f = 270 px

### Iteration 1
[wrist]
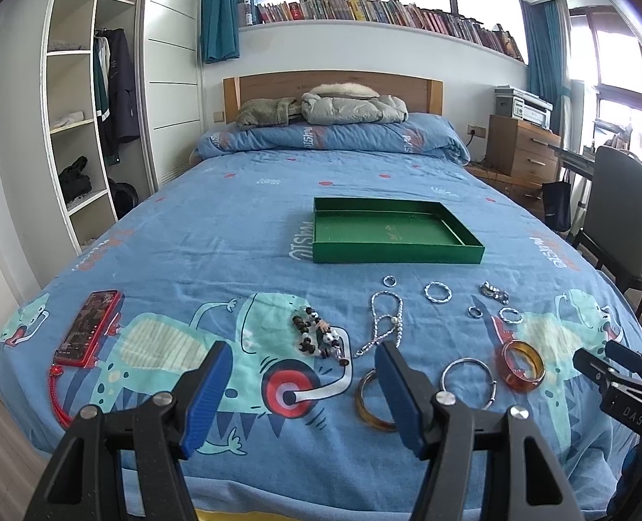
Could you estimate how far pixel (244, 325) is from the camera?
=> 320 millimetres.

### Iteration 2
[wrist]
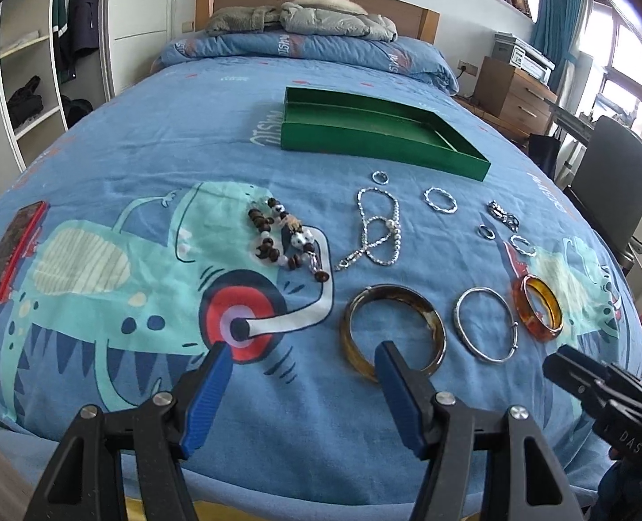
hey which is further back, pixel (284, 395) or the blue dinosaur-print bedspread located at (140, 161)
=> The blue dinosaur-print bedspread located at (140, 161).
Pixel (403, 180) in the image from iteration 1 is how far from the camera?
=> 876 millimetres.
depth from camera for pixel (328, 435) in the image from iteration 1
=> 207 millimetres.

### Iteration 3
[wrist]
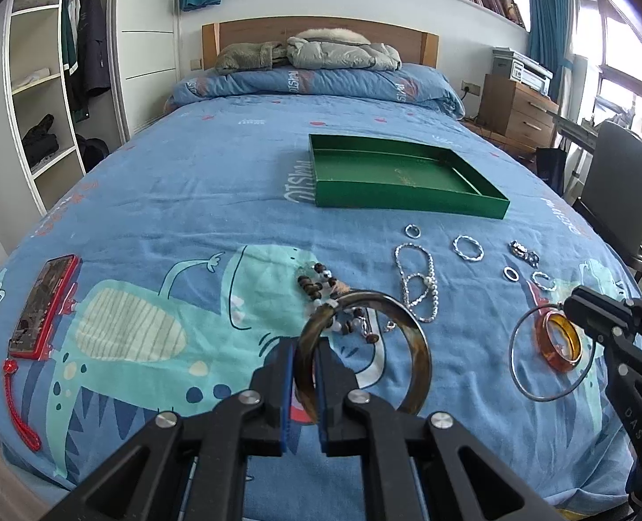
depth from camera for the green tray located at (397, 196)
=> 327 millimetres.
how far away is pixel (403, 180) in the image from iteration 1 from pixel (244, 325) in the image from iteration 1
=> 761 millimetres.
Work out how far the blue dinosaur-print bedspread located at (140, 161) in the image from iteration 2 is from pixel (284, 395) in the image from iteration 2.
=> 318 millimetres.
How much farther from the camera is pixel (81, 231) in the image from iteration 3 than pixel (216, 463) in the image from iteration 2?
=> 186 millimetres.
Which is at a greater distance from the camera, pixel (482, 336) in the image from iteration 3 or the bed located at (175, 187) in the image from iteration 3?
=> The bed located at (175, 187) in the image from iteration 3.
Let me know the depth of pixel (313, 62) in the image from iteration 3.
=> 1065 millimetres.
